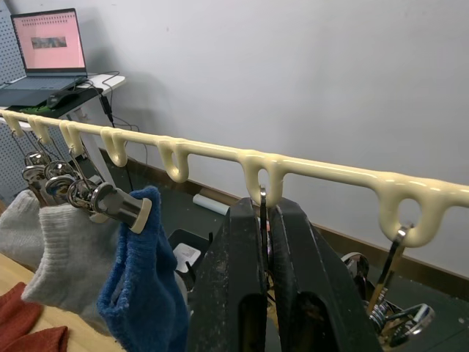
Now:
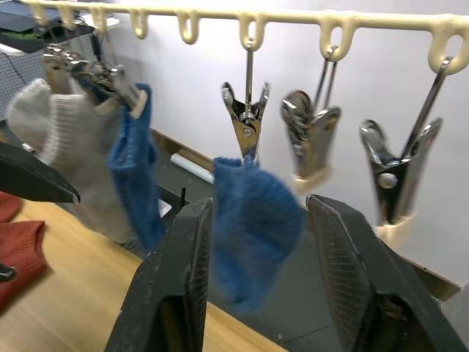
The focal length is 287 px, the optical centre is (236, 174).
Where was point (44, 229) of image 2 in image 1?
[67, 336]
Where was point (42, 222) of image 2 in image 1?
[65, 328]
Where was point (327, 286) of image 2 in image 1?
on the gripper
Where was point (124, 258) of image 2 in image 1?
out of view
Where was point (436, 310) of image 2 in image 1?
on the gripper
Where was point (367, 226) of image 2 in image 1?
on the gripper
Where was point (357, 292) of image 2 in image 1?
on the gripper
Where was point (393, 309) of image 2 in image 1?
on the gripper
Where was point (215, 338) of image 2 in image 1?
out of view
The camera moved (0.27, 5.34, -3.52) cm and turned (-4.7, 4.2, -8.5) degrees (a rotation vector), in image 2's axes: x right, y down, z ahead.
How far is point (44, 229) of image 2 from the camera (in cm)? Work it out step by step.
In image 1: (67, 336)
Lens distortion: small
With the camera's turn undone = (67, 336) rotated by (4.7, -4.2, 8.5) degrees = (24, 285)
Disparity in y = 285 - 229 = 56 px
Pixels from centre = 285 - 174 = 111 px
Depth = (focal length * move down - pixels from centre * move ahead) / disparity = (287 * 5.34 - 111 * (-3.52)) / 56 = (1532.58 - (-390.72)) / 56 = 1923.3 / 56 = 34.3 cm
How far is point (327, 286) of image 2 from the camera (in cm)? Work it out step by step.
In image 1: it moves with the camera, so can't triangulate
Depth by eye: about 8.0 cm
